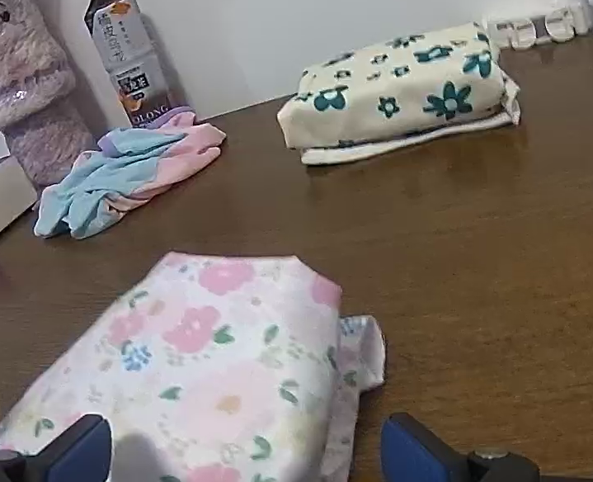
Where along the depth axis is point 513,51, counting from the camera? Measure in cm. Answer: 56.2 centimetres
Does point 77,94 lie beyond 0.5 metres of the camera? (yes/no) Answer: yes
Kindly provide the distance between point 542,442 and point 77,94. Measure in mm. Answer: 743 millimetres
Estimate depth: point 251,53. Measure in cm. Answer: 69.2 centimetres
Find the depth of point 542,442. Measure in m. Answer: 0.186 metres
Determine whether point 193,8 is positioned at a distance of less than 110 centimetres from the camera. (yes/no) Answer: yes
